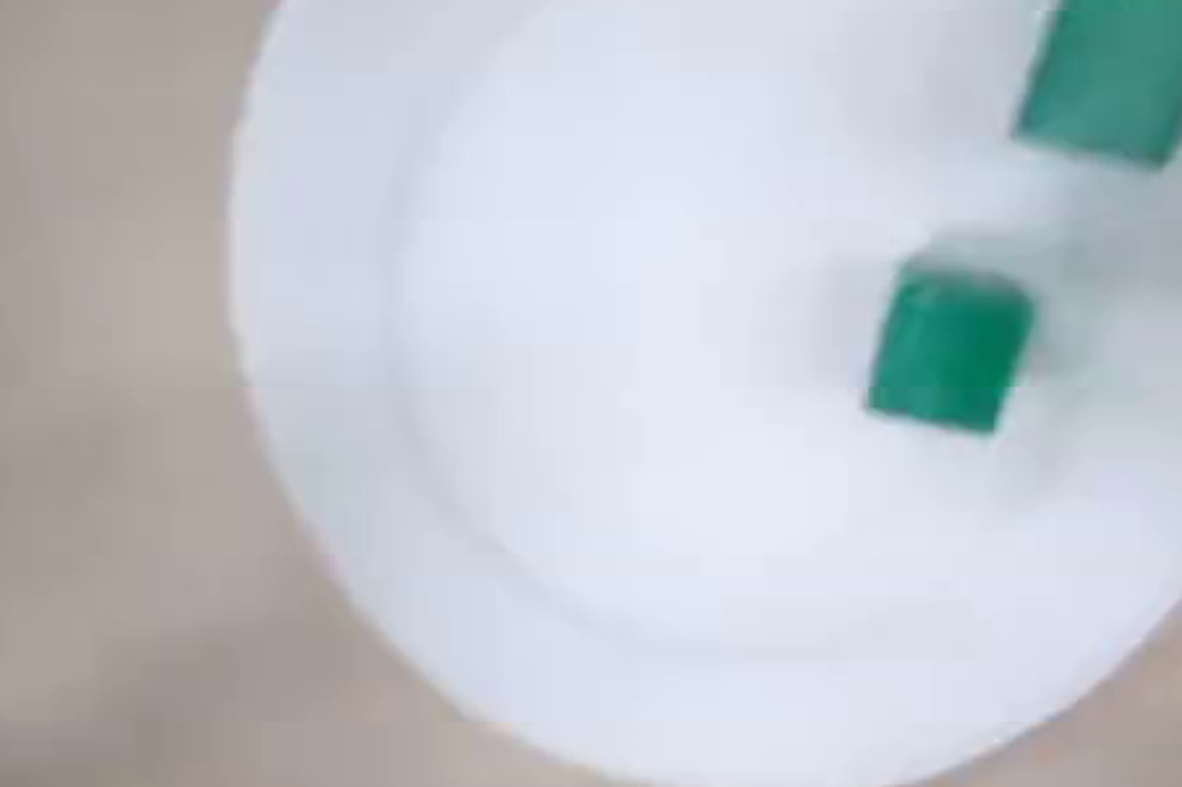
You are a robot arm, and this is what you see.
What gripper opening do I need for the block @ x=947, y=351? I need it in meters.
0.022 meters.
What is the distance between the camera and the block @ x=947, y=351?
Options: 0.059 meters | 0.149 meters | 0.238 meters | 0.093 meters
0.149 meters
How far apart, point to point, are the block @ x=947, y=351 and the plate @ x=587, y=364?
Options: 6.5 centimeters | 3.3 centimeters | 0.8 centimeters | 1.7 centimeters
6.5 centimeters
